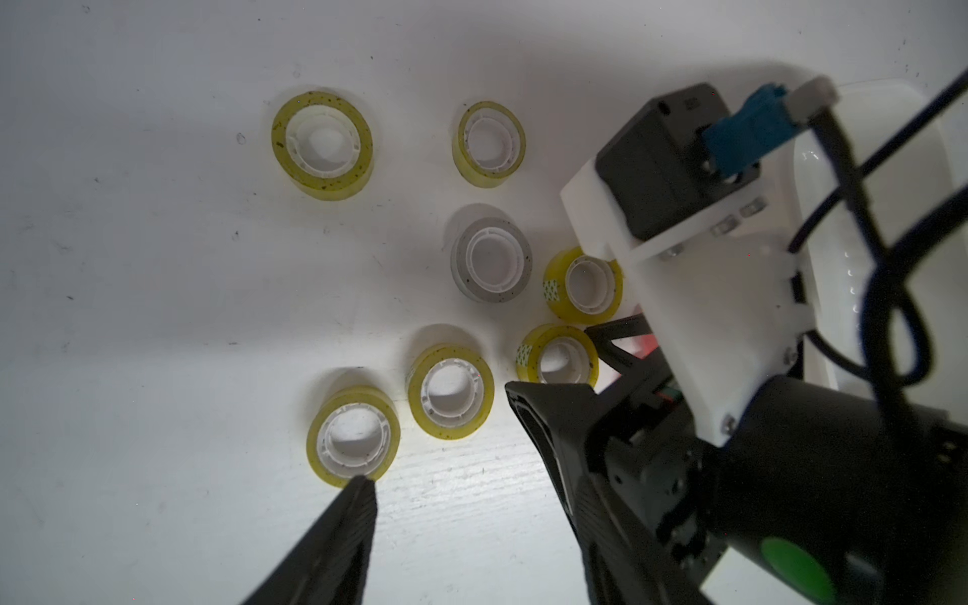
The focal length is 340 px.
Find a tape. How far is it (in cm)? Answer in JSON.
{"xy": [320, 131], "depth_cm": 18.8}
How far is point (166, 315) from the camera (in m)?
0.167
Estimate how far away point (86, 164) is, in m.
0.160
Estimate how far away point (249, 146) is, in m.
0.179
